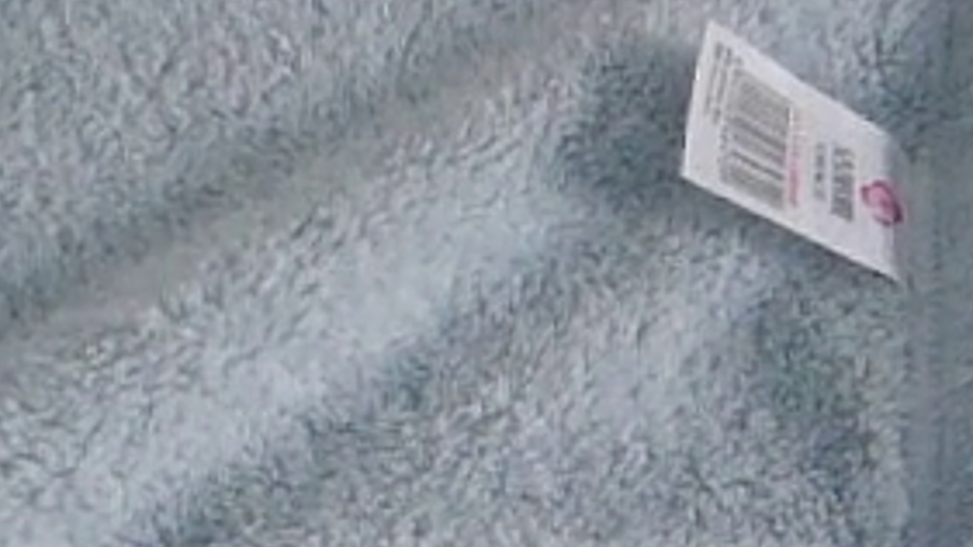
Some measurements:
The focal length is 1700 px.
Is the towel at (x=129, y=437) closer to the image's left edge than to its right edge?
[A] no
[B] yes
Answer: [B]
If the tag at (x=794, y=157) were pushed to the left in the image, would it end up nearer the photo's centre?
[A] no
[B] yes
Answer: [B]
